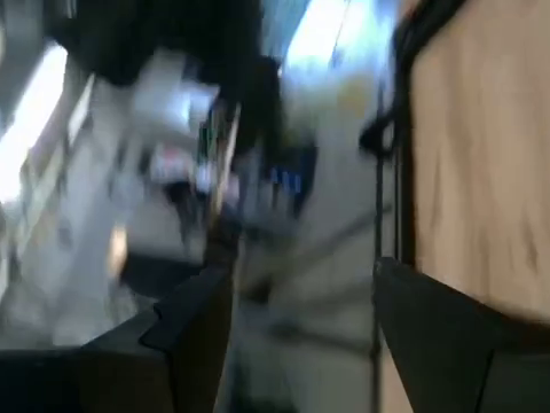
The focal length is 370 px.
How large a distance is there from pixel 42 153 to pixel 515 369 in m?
3.83

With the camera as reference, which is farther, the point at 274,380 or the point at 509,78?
the point at 274,380

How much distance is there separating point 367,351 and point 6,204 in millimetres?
3067

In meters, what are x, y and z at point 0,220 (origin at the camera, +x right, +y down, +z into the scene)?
(-2.241, 0.117, 2.953)

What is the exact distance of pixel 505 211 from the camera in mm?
343

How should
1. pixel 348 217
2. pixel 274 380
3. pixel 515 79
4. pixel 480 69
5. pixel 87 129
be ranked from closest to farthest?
pixel 515 79 < pixel 480 69 < pixel 348 217 < pixel 274 380 < pixel 87 129

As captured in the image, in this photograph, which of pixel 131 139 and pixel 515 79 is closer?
pixel 515 79

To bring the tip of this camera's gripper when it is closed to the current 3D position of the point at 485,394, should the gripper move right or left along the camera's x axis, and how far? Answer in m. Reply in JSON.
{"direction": "right", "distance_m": 0.025}

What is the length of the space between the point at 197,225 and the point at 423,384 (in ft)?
11.60

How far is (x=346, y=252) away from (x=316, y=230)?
644 millimetres

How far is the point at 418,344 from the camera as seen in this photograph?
78mm

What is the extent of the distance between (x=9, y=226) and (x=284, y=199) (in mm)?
2473

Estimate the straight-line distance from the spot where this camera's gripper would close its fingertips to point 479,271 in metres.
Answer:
0.31

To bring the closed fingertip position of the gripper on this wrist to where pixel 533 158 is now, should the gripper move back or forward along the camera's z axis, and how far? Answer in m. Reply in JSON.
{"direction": "forward", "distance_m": 0.221}

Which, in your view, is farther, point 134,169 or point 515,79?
point 134,169

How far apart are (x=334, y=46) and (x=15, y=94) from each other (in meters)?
2.91

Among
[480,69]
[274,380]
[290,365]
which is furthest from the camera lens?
[274,380]

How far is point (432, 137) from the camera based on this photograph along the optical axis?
0.48 meters

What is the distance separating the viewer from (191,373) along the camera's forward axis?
0.226ft

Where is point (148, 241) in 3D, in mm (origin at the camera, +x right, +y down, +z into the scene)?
(-1162, 321, 3372)

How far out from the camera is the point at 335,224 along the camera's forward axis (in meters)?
2.81

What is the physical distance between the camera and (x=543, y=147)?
12.76 inches

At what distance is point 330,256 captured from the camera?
2718mm

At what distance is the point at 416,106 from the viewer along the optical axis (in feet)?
1.77

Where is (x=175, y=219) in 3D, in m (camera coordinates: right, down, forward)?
(-0.937, 0.125, 3.484)

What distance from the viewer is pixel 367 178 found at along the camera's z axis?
251.0cm

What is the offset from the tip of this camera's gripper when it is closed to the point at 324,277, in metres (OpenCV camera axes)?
(0.352, 0.493, 2.593)
